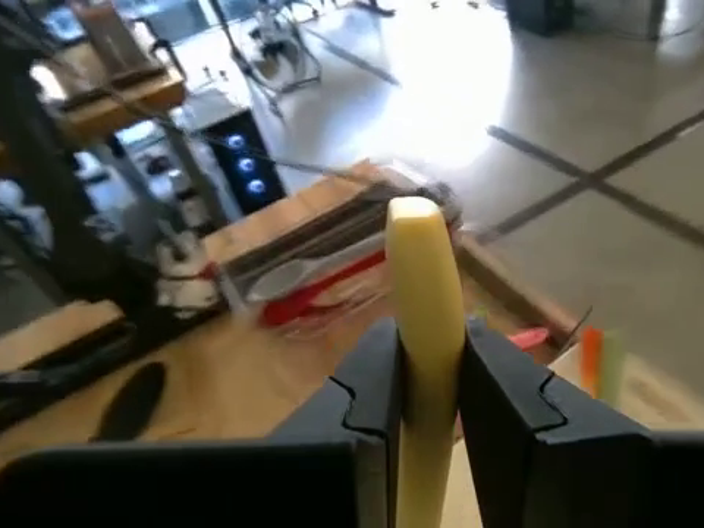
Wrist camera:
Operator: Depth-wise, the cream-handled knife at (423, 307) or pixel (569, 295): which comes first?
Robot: cream-handled knife at (423, 307)
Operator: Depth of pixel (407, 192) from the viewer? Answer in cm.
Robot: 69
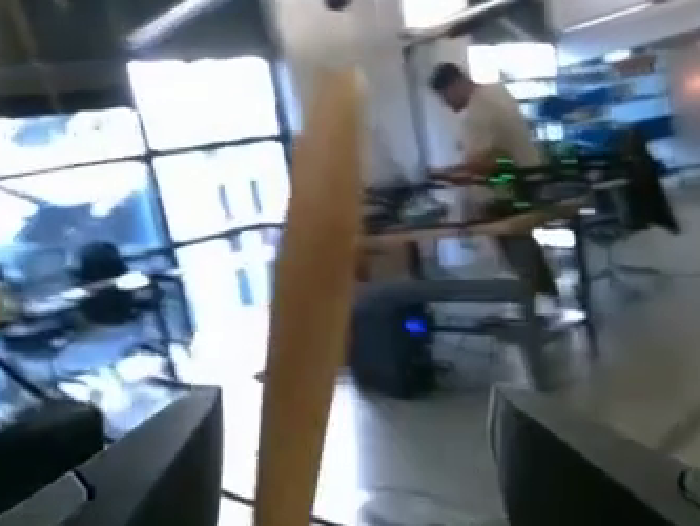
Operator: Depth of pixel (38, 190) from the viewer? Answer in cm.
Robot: 426
